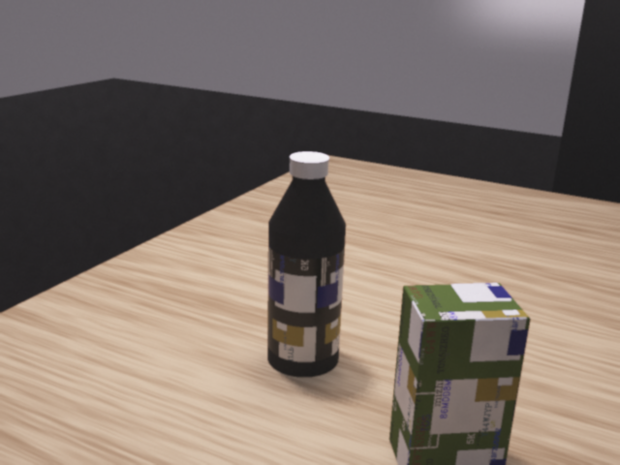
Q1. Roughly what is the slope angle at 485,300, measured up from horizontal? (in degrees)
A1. Around 0°.

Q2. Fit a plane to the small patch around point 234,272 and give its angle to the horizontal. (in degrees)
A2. Around 0°.

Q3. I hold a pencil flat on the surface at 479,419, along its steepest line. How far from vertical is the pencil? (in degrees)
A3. Around 0°.

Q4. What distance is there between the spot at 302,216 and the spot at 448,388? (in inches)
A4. Around 6.8 inches.

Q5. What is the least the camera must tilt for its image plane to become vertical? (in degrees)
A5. Around 22°.

